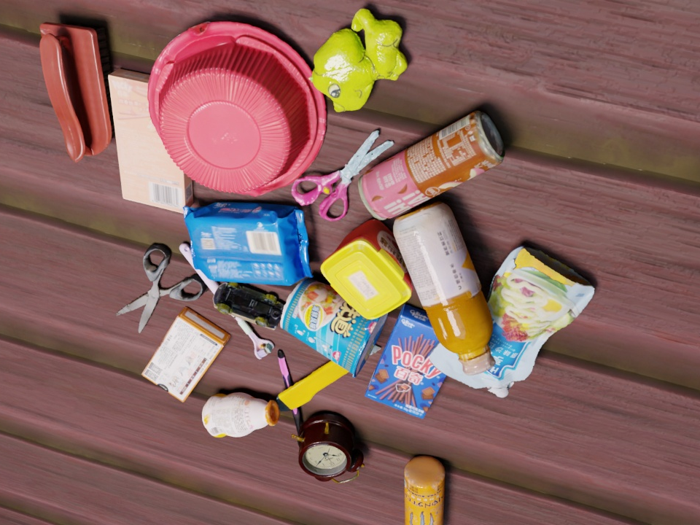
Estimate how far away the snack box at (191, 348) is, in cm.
95.6
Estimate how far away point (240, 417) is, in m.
0.934
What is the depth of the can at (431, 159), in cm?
68.3
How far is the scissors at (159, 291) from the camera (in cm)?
91.1
